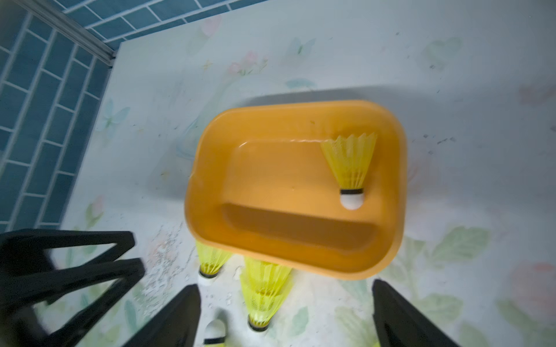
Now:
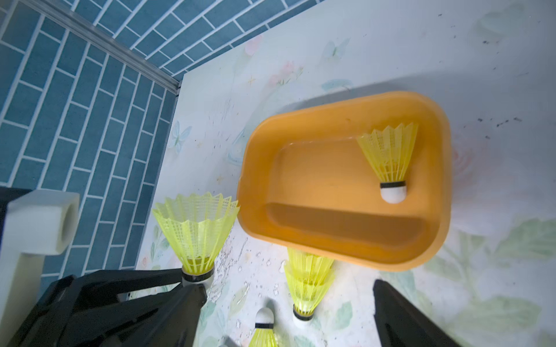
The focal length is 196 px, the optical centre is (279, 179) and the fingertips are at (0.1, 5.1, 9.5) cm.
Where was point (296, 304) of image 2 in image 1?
[252, 315]
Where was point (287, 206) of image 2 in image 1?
[244, 208]
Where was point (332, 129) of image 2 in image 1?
[296, 130]
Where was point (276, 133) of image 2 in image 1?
[235, 128]
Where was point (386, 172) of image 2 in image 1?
[347, 178]
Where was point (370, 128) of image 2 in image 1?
[333, 134]
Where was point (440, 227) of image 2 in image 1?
[396, 233]
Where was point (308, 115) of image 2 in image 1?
[271, 113]
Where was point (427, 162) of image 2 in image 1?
[384, 172]
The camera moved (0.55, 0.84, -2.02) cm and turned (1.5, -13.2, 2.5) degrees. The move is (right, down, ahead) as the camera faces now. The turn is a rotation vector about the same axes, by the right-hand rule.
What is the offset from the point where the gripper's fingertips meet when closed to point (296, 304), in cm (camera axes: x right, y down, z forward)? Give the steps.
Match in image 1: (252, 315)
Lens distortion: small
With the camera's turn undone = (252, 315) rotated by (-1.5, 13.2, -2.5) degrees = (303, 323)
Disparity in y = 323 - 304 = 19 px
Pixels from centre = 323 - 179 = 144 px
Depth = (focal length × move down - pixels from centre × move ahead) / disparity = (196 × 0.84 - 144 × (-2.02)) / 19 = (164.64 - (-290.88)) / 19 = 455.52 / 19 = 24.0 cm
Right of the camera ≈ 2.0 cm
Down from the camera ≈ 14.3 cm
From the fingertips = (right, down, depth) - fingertips = (2.0, 14.3, 24.0) - (0.1, 5.1, 9.5) = (1.9, 9.2, 14.5) cm
Would the fingertips close on that exact spot? no
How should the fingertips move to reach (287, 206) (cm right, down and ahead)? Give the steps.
Match in image 1: (244, 208)
Lens distortion: small
With the camera's turn undone = (244, 208) rotated by (-1.5, 13.2, -2.5) degrees = (291, 213)
Disparity in y = 213 - 206 = 7 px, too small to triangulate
Estimated depth ≈ 31.6 cm
Right of the camera ≈ 1.1 cm
Down from the camera ≈ 4.1 cm
From the fingertips = (right, down, depth) - fingertips = (1.1, 4.1, 31.6) - (0.1, 5.1, 9.5) = (1.0, -1.0, 22.1) cm
Would the fingertips close on that exact spot? no
